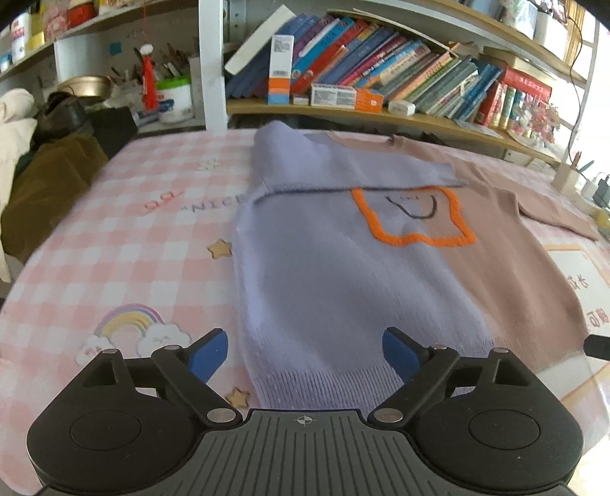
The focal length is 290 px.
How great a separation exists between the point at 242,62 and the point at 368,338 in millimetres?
467

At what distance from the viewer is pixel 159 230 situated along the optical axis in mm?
271

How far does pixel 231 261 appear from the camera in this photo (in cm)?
24.6

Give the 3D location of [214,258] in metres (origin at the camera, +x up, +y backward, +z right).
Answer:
(0.005, -0.248, -0.083)

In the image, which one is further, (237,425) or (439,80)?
(439,80)

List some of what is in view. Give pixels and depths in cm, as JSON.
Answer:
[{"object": "pink checked desk", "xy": [126, 237], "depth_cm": 26.1}]

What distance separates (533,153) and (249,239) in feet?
2.52

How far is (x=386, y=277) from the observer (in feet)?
0.76

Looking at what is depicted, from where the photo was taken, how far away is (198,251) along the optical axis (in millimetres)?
253

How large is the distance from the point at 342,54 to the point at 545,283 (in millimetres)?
533

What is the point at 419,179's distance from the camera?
355mm

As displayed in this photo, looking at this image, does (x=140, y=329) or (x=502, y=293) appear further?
(x=502, y=293)

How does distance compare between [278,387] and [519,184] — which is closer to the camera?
[278,387]

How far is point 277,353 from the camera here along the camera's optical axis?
0.17 metres

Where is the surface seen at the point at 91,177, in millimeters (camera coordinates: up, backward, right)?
(128, -322, -319)

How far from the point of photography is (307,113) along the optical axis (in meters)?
0.50

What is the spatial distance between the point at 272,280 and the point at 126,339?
0.413 feet

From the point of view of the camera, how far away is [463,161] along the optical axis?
1.443 ft
